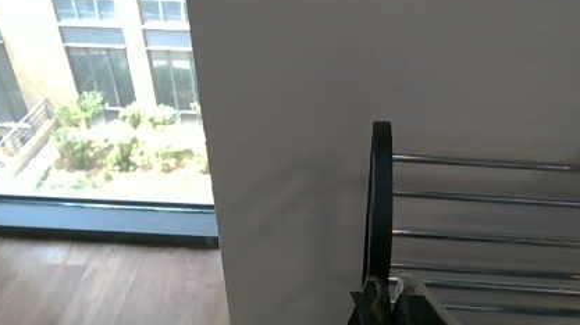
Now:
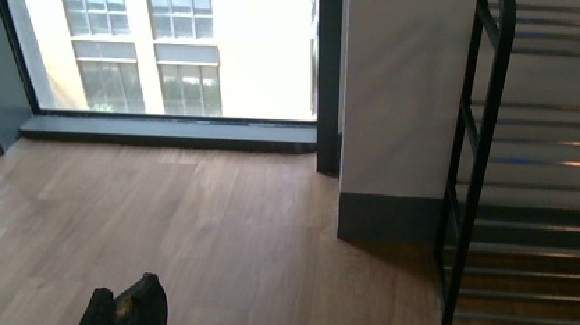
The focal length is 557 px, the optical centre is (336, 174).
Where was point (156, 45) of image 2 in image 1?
[145, 30]
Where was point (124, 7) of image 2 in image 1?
out of view
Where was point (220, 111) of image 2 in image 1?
hidden
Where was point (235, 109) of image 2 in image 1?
hidden
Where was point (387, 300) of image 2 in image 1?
hidden
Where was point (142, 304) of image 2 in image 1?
on the gripper
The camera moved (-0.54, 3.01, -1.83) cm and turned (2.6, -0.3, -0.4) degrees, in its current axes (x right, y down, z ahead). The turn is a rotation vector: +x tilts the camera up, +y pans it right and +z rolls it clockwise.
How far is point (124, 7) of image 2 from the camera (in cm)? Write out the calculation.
In image 1: out of view, so can't triangulate
Depth ≈ 125.8 cm
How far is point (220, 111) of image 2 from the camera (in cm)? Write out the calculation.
In image 1: hidden, so can't triangulate
Depth ≈ 137.6 cm
